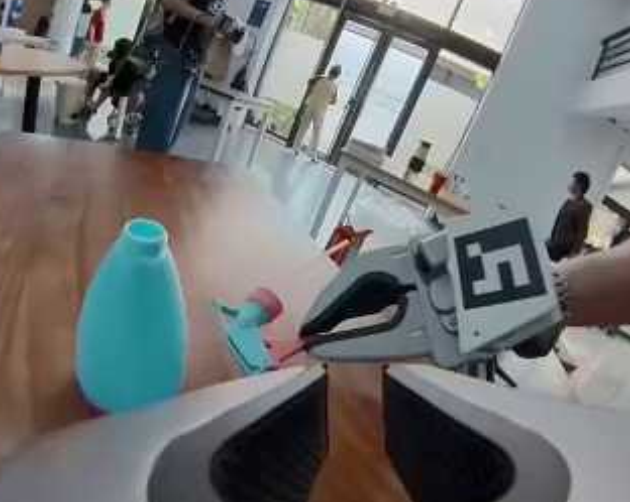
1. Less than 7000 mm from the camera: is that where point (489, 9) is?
Yes
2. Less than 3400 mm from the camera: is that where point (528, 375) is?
Yes
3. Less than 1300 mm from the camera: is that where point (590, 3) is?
No
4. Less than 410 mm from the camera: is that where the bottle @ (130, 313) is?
Yes
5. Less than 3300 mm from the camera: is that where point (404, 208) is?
No
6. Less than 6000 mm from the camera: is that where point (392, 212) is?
Yes
